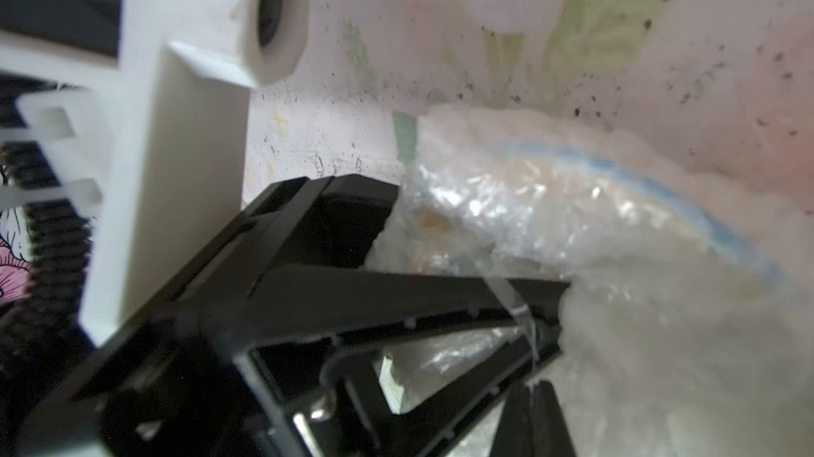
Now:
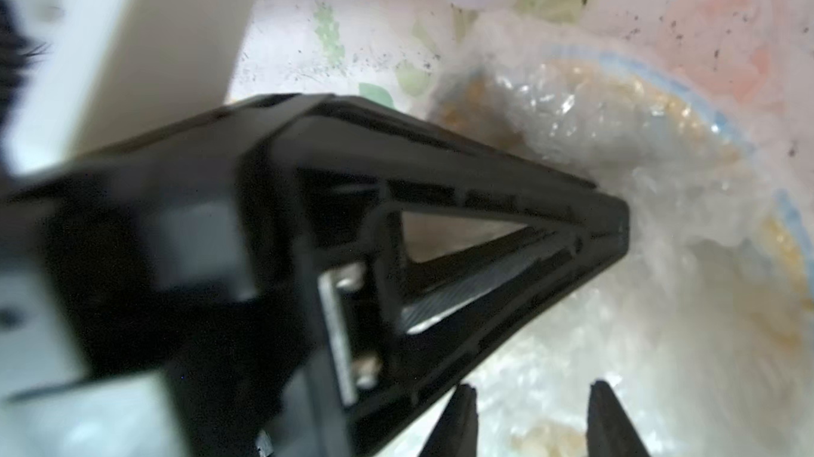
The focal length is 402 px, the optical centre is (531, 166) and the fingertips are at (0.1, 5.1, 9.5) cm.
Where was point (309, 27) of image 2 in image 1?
[339, 50]
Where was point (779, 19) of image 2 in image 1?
out of view
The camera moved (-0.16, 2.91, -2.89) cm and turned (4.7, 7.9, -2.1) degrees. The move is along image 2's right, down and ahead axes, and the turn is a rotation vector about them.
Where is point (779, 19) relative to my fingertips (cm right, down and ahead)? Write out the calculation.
Same point in image 1: out of view, so can't triangulate
Estimated depth ~ 11.5 cm
Right of the camera ~ 7.1 cm
Down from the camera ~ -3.9 cm
Offset = (right, down, depth) - fingertips = (7.1, -3.9, 11.5) - (0.1, 5.1, 9.5) = (7.0, -9.0, 2.0) cm
Between the fingers? no
